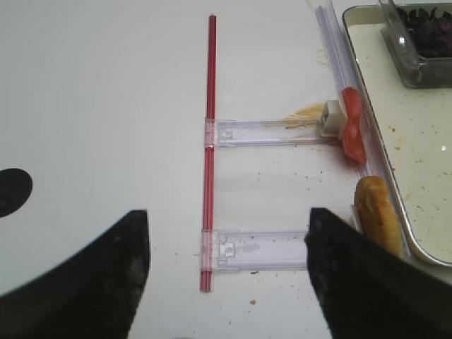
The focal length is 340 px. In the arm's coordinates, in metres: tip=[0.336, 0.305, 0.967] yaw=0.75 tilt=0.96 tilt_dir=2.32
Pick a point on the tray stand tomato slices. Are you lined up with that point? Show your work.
Tray stand tomato slices: pixel (352, 133)
Spot straight below the gripper: (226, 323)
Error right in the picture ≈ 0.128 m
Error up in the picture ≈ 0.165 m
Picture right, in the arm's axes = (cos(yaw), sin(yaw)) = (cos(0.75), sin(0.75)) = (0.732, 0.682)
Picture up, in the arm's axes = (-sin(yaw), cos(yaw)) = (-0.682, 0.732)
Move = error right × picture right + error up × picture up = 0.128 × (0.732, 0.682) + 0.165 × (-0.682, 0.732) = (-0.019, 0.208) m
Goal = tip + move = (0.336, 0.305) + (-0.019, 0.208) = (0.317, 0.513) m
Length of the move = √((-0.019)² + 0.208²) = 0.209 m
Lined up (within 0.02 m)? 0.209 ≥ 0.02, so no
